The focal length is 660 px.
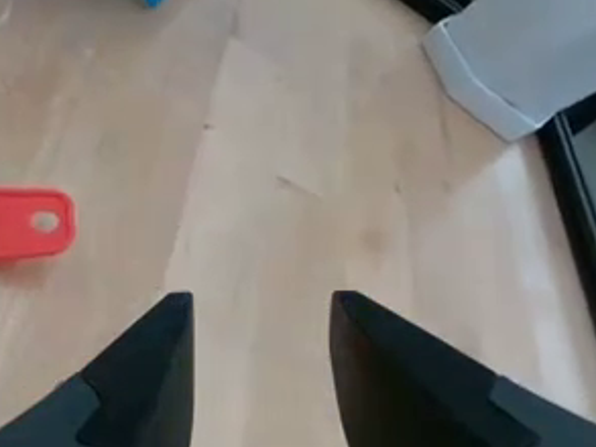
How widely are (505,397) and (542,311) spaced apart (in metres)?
0.38

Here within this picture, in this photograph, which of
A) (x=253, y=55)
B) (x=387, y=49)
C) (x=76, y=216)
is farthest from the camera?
(x=387, y=49)

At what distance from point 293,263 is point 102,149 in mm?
105

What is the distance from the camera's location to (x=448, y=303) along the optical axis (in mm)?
377

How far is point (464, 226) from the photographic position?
436 mm

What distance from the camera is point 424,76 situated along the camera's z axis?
1.748ft

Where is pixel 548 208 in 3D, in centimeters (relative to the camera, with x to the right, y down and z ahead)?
(18.4, -1.2, 52.5)

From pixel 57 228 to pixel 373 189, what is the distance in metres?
0.21

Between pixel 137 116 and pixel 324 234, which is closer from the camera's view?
pixel 137 116

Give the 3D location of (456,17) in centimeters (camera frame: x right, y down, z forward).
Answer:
(12.6, -16.7, 55.0)

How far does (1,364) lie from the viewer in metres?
0.20

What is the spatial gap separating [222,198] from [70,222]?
0.312 ft

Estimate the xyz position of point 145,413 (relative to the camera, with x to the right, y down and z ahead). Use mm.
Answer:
(-15, 19, 64)

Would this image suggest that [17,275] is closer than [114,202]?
Yes

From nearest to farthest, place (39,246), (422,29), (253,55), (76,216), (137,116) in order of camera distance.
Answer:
1. (39,246)
2. (76,216)
3. (137,116)
4. (253,55)
5. (422,29)

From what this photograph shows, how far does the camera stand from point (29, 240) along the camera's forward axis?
220 millimetres

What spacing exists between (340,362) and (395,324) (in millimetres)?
13

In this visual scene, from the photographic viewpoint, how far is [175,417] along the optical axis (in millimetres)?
80

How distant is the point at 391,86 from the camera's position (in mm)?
488

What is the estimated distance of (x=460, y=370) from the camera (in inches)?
3.11

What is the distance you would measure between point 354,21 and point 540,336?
10.34 inches

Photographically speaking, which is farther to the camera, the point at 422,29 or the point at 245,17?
the point at 422,29

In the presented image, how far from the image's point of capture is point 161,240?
275 mm
